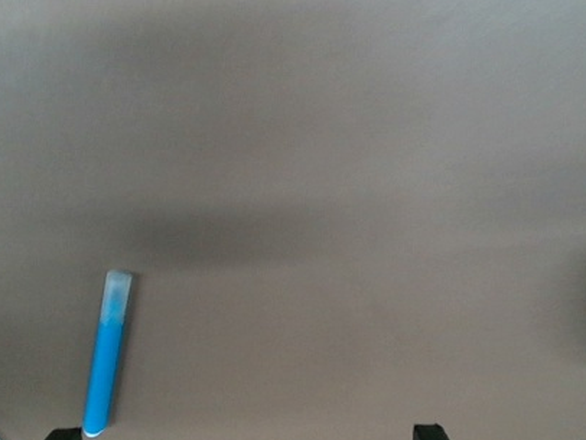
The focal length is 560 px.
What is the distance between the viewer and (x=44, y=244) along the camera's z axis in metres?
0.352

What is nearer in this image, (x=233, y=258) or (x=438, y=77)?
(x=438, y=77)

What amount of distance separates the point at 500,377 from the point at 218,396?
0.627 feet

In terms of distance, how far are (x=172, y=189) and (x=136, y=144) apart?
0.033 meters

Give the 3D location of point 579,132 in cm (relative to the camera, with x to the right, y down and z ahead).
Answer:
(15.6, -4.8, 30.5)

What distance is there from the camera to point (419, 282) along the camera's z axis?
34.5 centimetres

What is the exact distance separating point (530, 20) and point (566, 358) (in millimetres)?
211

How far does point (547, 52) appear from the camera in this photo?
11.46 inches

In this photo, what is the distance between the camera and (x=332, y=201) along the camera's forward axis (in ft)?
1.079

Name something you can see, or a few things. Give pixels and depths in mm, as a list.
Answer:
- blue marker (110, 354): 370 mm

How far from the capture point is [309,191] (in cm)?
32.8

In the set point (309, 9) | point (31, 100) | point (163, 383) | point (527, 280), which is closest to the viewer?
point (309, 9)

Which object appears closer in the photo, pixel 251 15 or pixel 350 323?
pixel 251 15

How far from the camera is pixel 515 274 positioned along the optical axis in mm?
338

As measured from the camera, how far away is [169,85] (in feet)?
1.016

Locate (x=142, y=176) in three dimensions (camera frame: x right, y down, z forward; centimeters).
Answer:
(-8.9, -2.6, 33.1)

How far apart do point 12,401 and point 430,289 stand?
0.311 meters

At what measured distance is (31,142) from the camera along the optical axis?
327 millimetres
